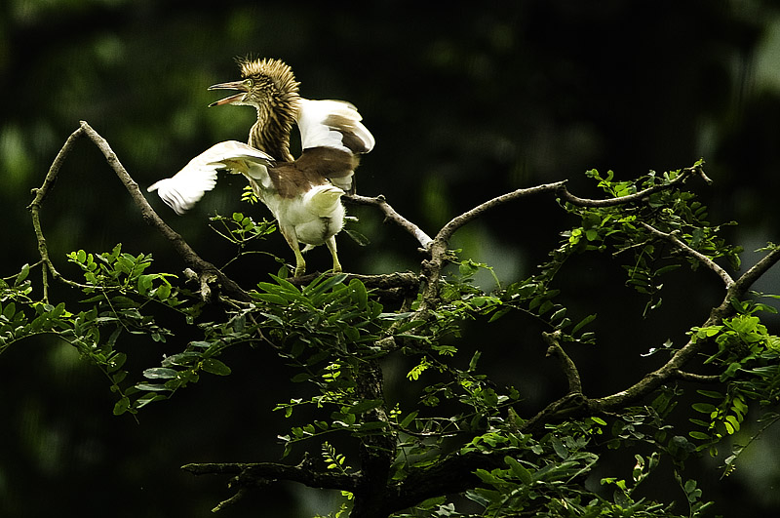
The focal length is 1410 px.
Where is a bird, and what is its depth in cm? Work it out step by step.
Position in the image: (274, 162)
Edges: (210, 105), (344, 209)
Span in the image = sqrt((344 - 210)**2 + (209 - 105)**2) = 170 px
Actual span ~ 21.3 cm
Distance = focal length * actual span / span in the image = 1410 * 21.3 / 170 = 176.7 cm
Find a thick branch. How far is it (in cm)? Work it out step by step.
Position in the image: (273, 474)
Edges: (181, 466), (357, 482)
Span in the image = sqrt((357 - 181)**2 + (482 - 466)**2) = 177 px
Actual span ~ 19.4 cm
Distance = focal length * actual span / span in the image = 1410 * 19.4 / 177 = 154.5 cm
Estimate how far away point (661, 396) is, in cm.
165.2
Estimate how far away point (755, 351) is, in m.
1.564
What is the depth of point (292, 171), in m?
1.746
